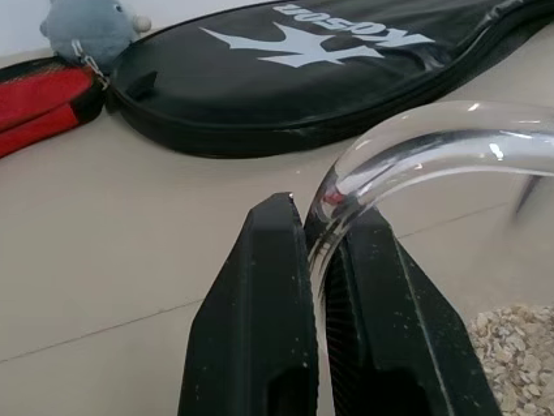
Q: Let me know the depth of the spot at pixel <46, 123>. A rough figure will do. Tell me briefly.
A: It's 331 millimeters away.
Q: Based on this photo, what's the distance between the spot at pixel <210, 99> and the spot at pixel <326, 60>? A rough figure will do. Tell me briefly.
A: About 88 millimeters.
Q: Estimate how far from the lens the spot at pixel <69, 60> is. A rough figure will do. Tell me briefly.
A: Approximately 395 millimeters.
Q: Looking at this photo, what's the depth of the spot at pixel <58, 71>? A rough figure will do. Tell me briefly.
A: It's about 373 millimeters away.
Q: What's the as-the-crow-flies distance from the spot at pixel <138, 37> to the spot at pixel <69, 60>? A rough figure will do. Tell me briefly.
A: Just about 58 millimeters.
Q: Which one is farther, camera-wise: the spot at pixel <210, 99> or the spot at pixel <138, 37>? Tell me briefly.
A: The spot at pixel <138, 37>, it's more distant.
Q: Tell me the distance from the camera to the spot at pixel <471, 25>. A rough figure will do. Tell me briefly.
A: It's 370 millimeters away.
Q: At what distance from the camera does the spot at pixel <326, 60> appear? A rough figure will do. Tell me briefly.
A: About 345 millimeters.
